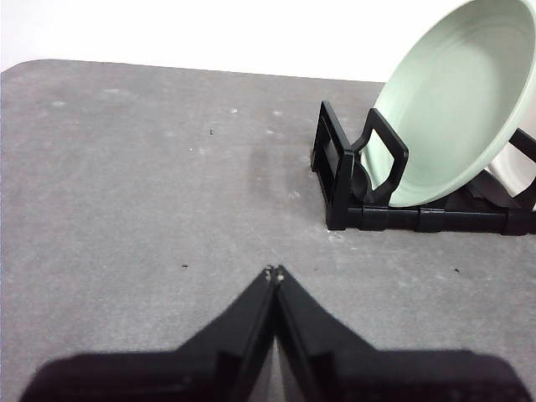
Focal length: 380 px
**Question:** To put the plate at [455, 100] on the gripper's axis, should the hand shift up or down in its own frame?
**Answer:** up

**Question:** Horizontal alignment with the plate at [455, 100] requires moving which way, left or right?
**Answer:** right

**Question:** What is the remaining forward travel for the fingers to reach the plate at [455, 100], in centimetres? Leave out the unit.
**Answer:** 23.8

